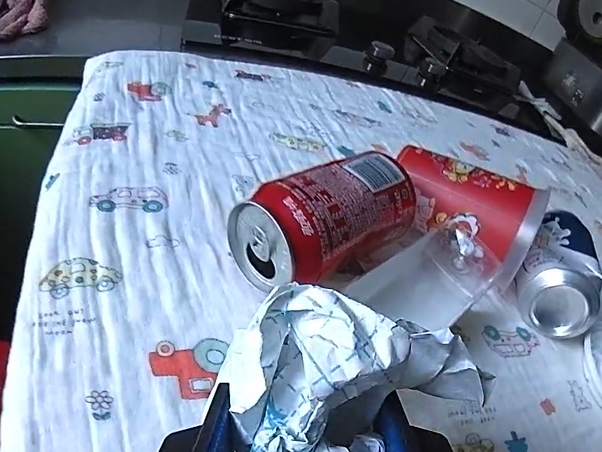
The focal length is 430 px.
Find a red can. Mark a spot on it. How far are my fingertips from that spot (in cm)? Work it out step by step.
Where the fingertips would meet: at (306, 398), depth ≈ 13.1 cm
Red can: at (301, 224), depth ≈ 21.0 cm
Ahead = object depth − fingertip depth = 21.0 − 13.1 = 7.9 cm
Right of the fingertips ≈ -0.3 cm
Down from the fingertips ≈ -6.5 cm
Distance = √(ahead² + right² + down²) = √(7.9² + (-0.3)² + (-6.5)²) = 10.2 cm
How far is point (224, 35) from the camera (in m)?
0.535
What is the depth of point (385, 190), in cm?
24.7
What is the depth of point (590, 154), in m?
0.713
